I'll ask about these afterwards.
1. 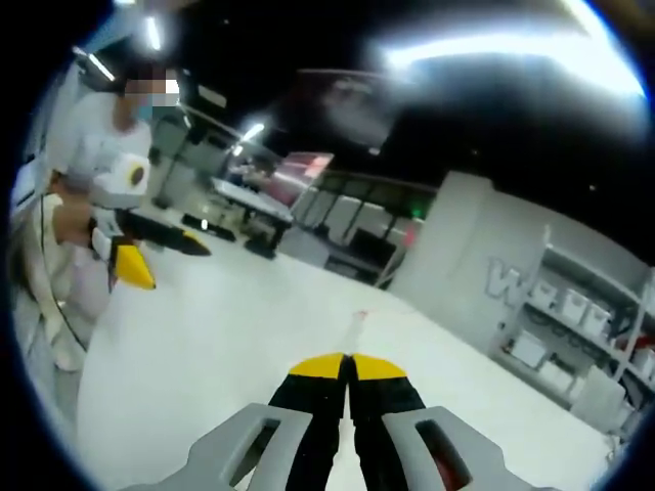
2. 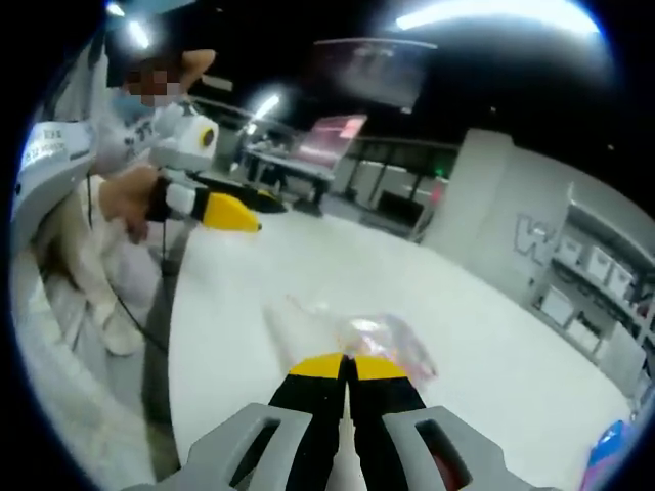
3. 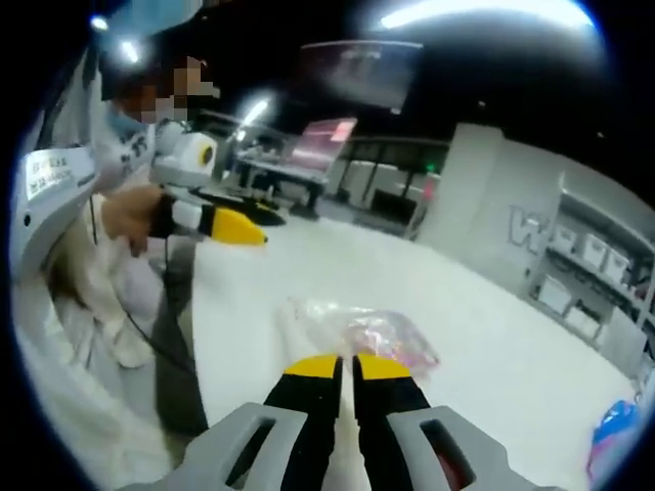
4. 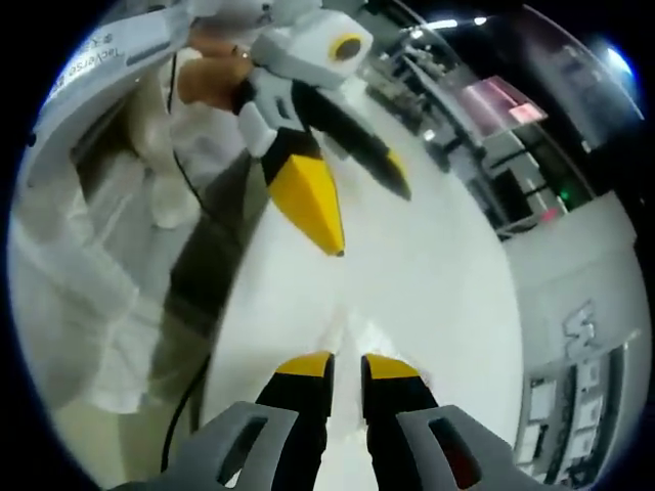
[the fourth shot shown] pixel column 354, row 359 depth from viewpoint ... 0.15 m
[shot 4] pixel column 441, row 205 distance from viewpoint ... 0.38 m
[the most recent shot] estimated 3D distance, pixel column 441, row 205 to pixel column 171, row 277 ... 0.48 m
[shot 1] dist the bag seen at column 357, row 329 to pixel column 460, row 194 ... 3.03 m
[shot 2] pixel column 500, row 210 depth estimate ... 2.27 m
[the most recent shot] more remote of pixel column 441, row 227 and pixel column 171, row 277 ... Pixel column 441, row 227
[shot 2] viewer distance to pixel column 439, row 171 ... 3.27 m
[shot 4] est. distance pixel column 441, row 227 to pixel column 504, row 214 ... 2.70 m
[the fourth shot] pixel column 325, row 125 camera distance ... 0.16 m
